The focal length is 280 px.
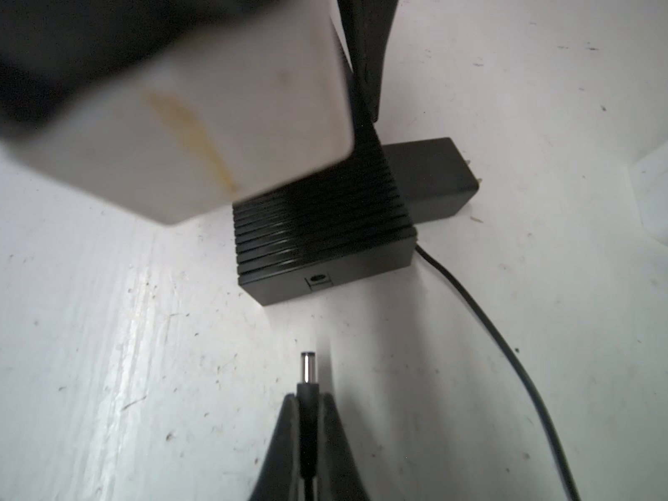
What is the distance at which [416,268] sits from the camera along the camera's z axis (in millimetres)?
149

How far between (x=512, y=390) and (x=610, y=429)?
0.044 meters

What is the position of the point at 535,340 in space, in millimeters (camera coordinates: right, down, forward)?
(96, 40, 146)

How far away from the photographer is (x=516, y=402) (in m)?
0.130

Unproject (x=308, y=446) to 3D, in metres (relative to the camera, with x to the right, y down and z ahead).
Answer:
(-0.008, 0.056, 0.087)

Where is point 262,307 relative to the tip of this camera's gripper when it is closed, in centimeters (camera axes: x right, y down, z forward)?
(-2.2, -2.5, 2.8)

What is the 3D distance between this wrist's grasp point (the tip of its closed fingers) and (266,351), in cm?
2.9

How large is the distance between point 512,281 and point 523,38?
262 millimetres

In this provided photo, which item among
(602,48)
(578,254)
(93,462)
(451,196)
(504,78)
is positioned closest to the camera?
(93,462)

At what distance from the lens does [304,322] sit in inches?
4.88

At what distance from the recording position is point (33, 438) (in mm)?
87

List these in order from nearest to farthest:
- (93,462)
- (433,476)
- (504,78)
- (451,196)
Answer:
(93,462) → (433,476) → (451,196) → (504,78)

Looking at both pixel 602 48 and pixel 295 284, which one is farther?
pixel 602 48

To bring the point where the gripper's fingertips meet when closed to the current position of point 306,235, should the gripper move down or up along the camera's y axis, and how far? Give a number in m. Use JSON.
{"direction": "up", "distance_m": 0.054}

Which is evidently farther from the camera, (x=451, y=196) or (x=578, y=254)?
(x=578, y=254)

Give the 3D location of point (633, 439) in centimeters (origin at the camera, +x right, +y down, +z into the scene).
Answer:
(12.8, 7.6, 13.5)

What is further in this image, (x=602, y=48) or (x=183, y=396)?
(x=602, y=48)

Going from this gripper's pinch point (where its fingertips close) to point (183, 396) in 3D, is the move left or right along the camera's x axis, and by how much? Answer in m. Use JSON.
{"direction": "left", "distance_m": 0.047}

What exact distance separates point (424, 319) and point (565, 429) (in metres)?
0.069

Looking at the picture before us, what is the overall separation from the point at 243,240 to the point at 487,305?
122 millimetres

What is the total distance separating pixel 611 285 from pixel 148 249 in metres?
0.244

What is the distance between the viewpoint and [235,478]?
96 millimetres

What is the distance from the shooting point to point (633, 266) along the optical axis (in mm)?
181

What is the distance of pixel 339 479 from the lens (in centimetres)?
6.2

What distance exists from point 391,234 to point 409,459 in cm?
8.1

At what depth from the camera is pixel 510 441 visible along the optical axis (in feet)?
0.403

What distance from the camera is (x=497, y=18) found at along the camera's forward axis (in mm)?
299
